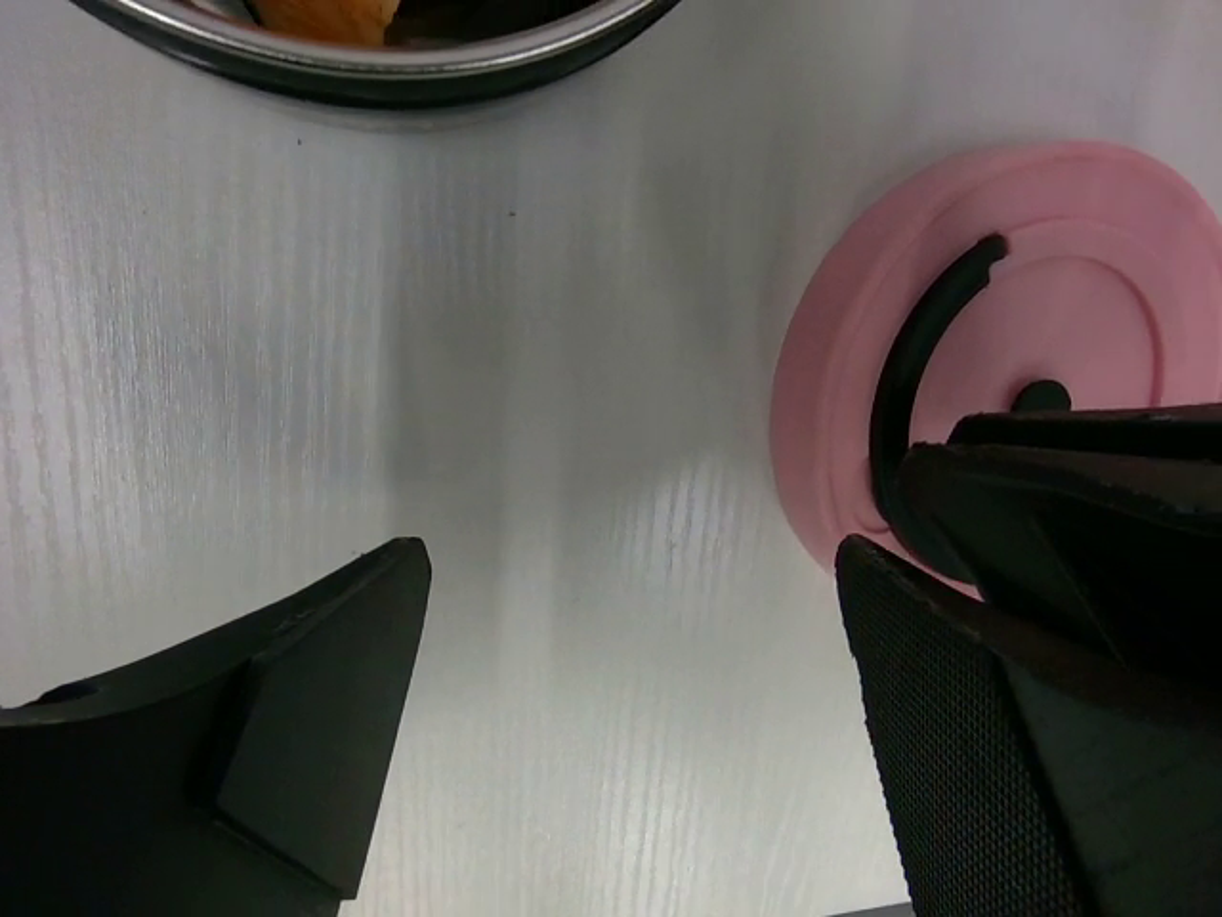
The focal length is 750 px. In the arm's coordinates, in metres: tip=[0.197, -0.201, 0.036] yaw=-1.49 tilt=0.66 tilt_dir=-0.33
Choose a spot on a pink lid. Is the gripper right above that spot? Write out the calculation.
Pink lid: at (1100, 304)
Spot straight below the gripper: (593, 513)
Error right in the image ≈ 0.121 m
Error up in the image ≈ 0.045 m
Image right, in the arm's axes = (cos(yaw), sin(yaw)) = (cos(-1.49), sin(-1.49)) = (0.081, -0.997)
Image up, in the arm's axes = (-sin(yaw), cos(yaw)) = (0.997, 0.081)
Move = error right × image right + error up × image up = 0.121 × (0.081, -0.997) + 0.045 × (0.997, 0.081) = (0.055, -0.117) m
New position = tip + move = (0.197, -0.201) + (0.055, -0.117) = (0.252, -0.318) m
Length of the move = √(0.055² + (-0.117)²) = 0.129 m
Lined up (within 0.02 m)? 0.129 ≥ 0.02, so no
